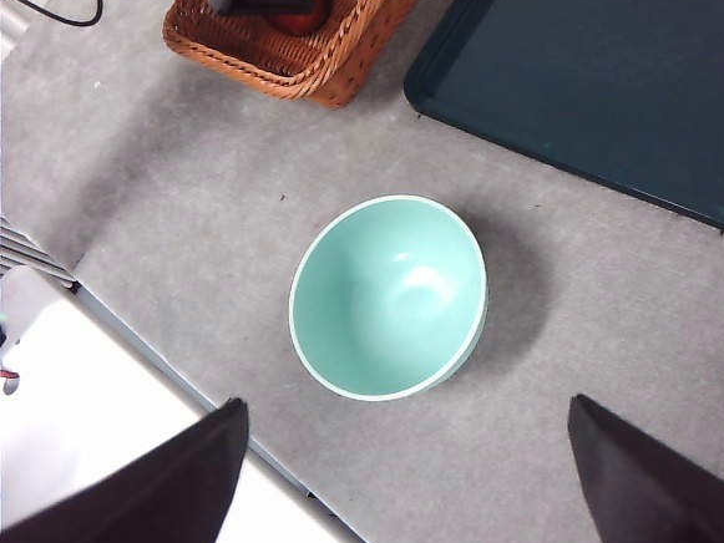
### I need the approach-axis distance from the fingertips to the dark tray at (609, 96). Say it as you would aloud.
twenty-seven centimetres

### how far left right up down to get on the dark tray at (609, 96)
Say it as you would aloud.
right thirteen centimetres; up five centimetres

